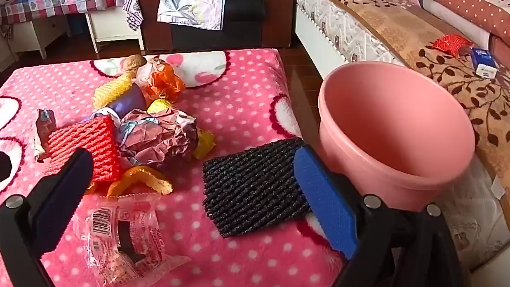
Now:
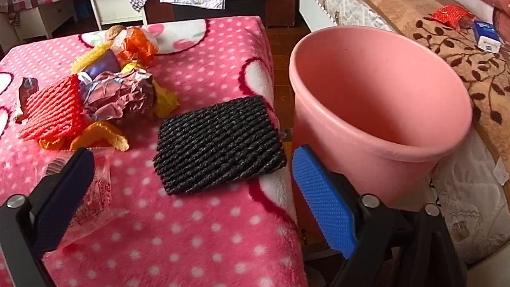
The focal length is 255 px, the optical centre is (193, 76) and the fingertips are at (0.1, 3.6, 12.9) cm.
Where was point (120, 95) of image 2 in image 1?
[162, 139]
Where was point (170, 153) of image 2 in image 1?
[221, 198]
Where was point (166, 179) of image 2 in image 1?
[221, 223]
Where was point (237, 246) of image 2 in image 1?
[294, 277]
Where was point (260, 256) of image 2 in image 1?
[316, 283]
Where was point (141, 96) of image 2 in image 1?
[185, 141]
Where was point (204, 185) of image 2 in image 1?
[259, 226]
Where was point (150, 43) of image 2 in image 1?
[178, 79]
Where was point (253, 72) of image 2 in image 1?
[283, 110]
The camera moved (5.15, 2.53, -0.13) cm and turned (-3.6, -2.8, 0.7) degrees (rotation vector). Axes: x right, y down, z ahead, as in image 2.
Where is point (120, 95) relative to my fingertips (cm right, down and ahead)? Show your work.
In image 1: (162, 139)
Lens distortion: small
With the camera's turn undone = (162, 139) rotated by (3.6, 2.8, -0.7) degrees = (176, 122)
Parallax in x = 176 - 120 = 56 px
Pixels from centre = 176 - 193 = -17 px
Depth = (focal length * move right - pixels from centre * move ahead) / parallax = (255 * 5.15 - (-17) * (-0.13)) / 56 = (1313.25 - 2.21) / 56 = 1311.04 / 56 = 23.4 cm
Right of the camera: about -6.9 cm
Down from the camera: about 1.8 cm
Offset = (right, down, depth) - fingertips = (-6.9, 1.8, 23.4) - (0.1, 3.6, 12.9) = (-7.0, -1.8, 10.5) cm
Would closing now pinch that exact spot? no
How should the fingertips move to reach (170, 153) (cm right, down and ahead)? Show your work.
In image 1: (221, 198)
Lens distortion: noticeable, but triangulation still works here
With the camera's turn undone = (221, 198) rotated by (3.6, 2.8, -0.7) degrees = (234, 179)
Parallax in x = 234 - 170 = 64 px
Pixels from centre = 234 - 193 = 41 px
Depth = (focal length * move right - pixels from centre * move ahead) / parallax = (255 * 5.15 - 41 * (-0.13)) / 64 = (1313.25 - (-5.33)) / 64 = 1318.58 / 64 = 20.6 cm
Right of the camera: about -1.9 cm
Down from the camera: about 6.5 cm
Offset = (right, down, depth) - fingertips = (-1.9, 6.5, 20.6) - (0.1, 3.6, 12.9) = (-2.0, 2.9, 7.7) cm
Would closing now pinch that exact spot? no
